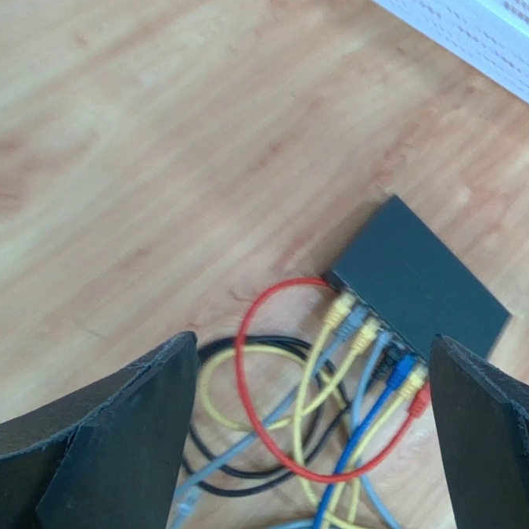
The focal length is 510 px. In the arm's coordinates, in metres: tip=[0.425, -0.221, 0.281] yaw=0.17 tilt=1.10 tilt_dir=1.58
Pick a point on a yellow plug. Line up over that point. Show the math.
Yellow plug: pixel (341, 307)
Going straight down, the gripper lands at: (209, 371)
Offset right in the picture ≈ 0.098 m
Offset up in the picture ≈ 0.053 m
Picture right, in the arm's axes = (cos(yaw), sin(yaw)) = (cos(0.17), sin(0.17)) = (0.986, 0.169)
Picture up, in the arm's axes = (-sin(yaw), cos(yaw)) = (-0.169, 0.986)
Move = offset right × picture right + offset up × picture up = 0.098 × (0.986, 0.169) + 0.053 × (-0.169, 0.986) = (0.088, 0.069) m
Target = tip + move = (0.425, -0.221) + (0.088, 0.069) = (0.513, -0.152) m
Distance to move = √(0.088² + 0.069²) = 0.112 m
Already lined up (within 0.02 m)? 0.112 ≥ 0.02, so no
